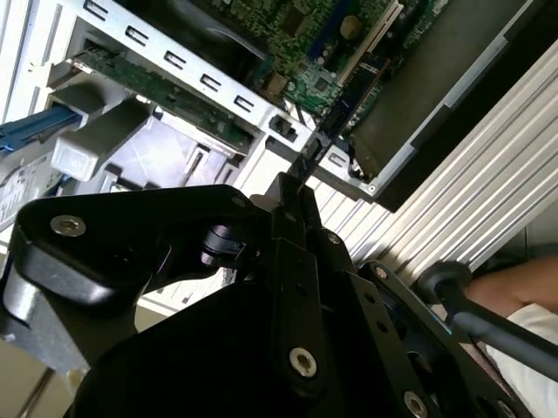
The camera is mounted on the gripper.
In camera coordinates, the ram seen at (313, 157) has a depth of 15.1 cm.
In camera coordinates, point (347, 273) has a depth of 9.8 cm.
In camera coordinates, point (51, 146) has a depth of 31.6 cm.
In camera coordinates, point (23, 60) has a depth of 34.3 cm.
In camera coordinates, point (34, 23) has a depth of 22.1 cm.
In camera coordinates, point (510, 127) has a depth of 39.2 cm.
